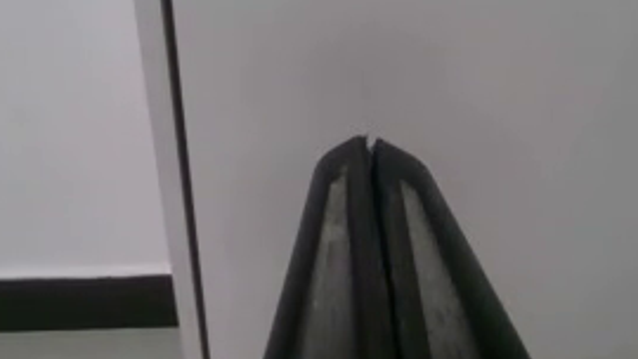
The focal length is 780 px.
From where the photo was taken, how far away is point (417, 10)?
266 mm

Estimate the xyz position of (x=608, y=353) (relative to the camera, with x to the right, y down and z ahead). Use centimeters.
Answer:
(15.4, 9.2, 41.3)

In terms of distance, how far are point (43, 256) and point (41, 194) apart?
7.3cm

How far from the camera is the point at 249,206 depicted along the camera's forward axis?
1.032ft

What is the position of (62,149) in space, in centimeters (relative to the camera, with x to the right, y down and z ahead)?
(-20.8, -2.4, 62.8)

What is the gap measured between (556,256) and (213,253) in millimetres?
156

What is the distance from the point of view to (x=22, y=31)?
1.836 ft

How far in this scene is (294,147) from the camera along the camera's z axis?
29.8 centimetres

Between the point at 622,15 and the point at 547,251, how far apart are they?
119 mm

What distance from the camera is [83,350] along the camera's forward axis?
742 mm

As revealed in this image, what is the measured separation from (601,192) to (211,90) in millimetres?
172

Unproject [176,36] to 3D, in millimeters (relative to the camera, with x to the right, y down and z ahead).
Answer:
(-48, -48, 261)

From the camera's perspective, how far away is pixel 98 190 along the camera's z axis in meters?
0.656

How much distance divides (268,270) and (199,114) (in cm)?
8.8

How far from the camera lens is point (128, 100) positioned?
601 millimetres

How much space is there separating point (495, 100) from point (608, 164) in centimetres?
6.5

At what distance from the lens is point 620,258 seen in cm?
36.3

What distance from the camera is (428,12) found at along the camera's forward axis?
0.267 meters
